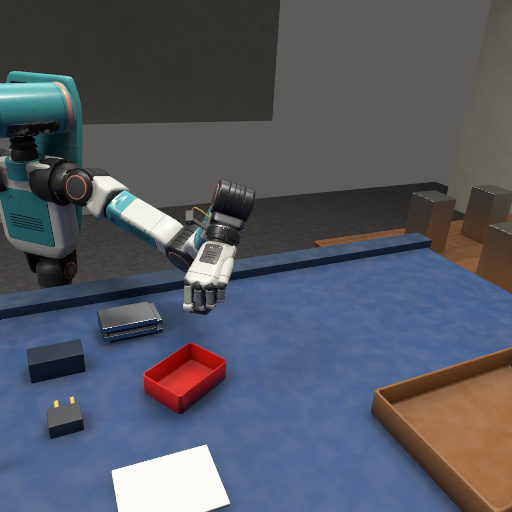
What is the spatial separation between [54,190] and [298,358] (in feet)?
2.521

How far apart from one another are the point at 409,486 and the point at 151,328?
0.668m

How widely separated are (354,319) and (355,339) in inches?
3.85

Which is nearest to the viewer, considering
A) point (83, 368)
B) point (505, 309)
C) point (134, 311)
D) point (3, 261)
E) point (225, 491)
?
point (225, 491)

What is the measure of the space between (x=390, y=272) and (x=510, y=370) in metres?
0.536

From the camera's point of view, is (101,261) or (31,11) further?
(31,11)

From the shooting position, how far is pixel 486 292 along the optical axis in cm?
149.7

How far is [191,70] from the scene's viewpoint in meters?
8.885

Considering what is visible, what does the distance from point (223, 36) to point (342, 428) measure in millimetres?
9147

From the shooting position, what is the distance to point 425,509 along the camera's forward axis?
2.570 feet

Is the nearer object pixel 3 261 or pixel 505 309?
pixel 505 309

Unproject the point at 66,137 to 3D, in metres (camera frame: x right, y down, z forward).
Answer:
(-0.525, -0.328, 1.312)

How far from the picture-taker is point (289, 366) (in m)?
1.105

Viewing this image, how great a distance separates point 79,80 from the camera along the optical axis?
8.152 meters

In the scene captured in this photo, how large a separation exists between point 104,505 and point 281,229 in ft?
12.075

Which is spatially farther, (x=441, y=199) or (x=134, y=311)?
(x=441, y=199)

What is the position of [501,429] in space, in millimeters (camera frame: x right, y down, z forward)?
(491, 347, 947)

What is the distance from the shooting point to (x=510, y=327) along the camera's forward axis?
1.315 m

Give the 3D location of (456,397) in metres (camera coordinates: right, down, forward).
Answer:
(0.435, 0.307, 1.027)

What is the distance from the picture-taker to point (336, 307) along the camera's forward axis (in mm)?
1362

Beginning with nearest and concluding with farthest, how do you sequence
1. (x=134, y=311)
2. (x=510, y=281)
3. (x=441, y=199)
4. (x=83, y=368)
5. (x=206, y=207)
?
(x=83, y=368) < (x=134, y=311) < (x=510, y=281) < (x=441, y=199) < (x=206, y=207)

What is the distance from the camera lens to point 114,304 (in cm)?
131.1

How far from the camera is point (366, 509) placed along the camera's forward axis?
77.7cm
